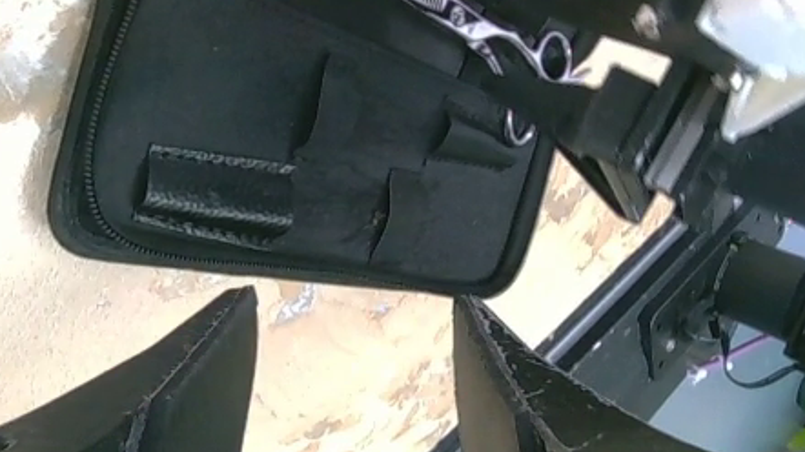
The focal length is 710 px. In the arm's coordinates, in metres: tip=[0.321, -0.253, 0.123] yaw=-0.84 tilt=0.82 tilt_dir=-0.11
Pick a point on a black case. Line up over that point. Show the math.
Black case: pixel (277, 121)
Going straight down, the gripper lands at: (170, 187)
Offset right in the image ≈ 0.042 m
Offset up in the image ≈ 0.013 m
Image right, in the arm's axes = (cos(yaw), sin(yaw)) = (cos(-0.84), sin(-0.84)) = (0.667, -0.745)
Image up, in the arm's axes = (-sin(yaw), cos(yaw)) = (0.745, 0.667)
Move = offset right · image right + offset up · image up = 0.042 · (0.667, -0.745) + 0.013 · (0.745, 0.667) = (0.038, -0.023) m
Goal = tip + move = (0.321, -0.253) + (0.038, -0.023) = (0.359, -0.276) m
Distance to move = √(0.038² + (-0.023)²) = 0.044 m
Lined up to begin with (within 0.02 m)? 0.044 ≥ 0.02, so no
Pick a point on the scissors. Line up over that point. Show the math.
Scissors: pixel (552, 61)
Going straight down, the gripper lands at: (170, 187)
Offset right in the image ≈ 0.190 m
Offset up in the image ≈ 0.020 m
Image right, in the arm's axes = (cos(yaw), sin(yaw)) = (cos(-0.84), sin(-0.84)) = (0.667, -0.745)
Image up, in the arm's axes = (-sin(yaw), cos(yaw)) = (0.745, 0.667)
Move = offset right · image right + offset up · image up = 0.190 · (0.667, -0.745) + 0.020 · (0.745, 0.667) = (0.142, -0.128) m
Goal = tip + move = (0.321, -0.253) + (0.142, -0.128) = (0.463, -0.381) m
Distance to move = √(0.142² + (-0.128)²) = 0.191 m
Lined up to begin with (within 0.02 m)? 0.191 ≥ 0.02, so no
